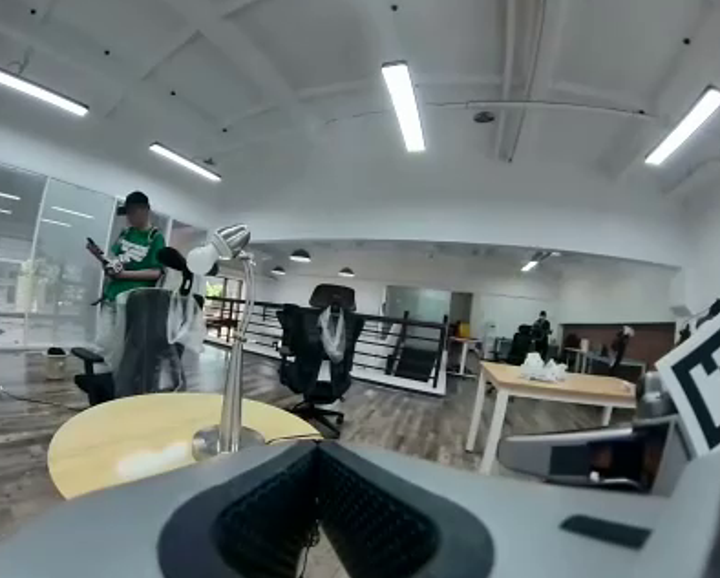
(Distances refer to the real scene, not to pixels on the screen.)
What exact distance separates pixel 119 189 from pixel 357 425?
4636mm

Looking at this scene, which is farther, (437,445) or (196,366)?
(196,366)

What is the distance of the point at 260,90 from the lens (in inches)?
118.84

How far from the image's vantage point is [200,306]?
1.37m

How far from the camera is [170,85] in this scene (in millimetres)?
2662

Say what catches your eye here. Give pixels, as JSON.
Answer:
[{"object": "lamp", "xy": [231, 361]}]

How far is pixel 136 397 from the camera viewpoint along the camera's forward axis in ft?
1.88

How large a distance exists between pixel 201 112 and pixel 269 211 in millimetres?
1951

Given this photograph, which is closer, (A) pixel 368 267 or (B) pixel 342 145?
(B) pixel 342 145

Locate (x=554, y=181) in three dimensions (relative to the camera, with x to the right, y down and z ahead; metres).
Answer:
(2.627, -1.424, 3.297)

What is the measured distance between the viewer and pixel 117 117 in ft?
9.21

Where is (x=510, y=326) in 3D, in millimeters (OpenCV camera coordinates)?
(3043, 720, 5311)

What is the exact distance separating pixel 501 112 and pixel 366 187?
2065 mm

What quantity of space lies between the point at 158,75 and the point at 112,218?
2.17 meters

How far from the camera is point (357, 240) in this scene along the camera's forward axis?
4143 millimetres

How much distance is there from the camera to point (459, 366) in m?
5.02

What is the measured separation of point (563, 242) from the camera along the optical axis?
316.2 centimetres

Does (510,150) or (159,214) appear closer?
(510,150)
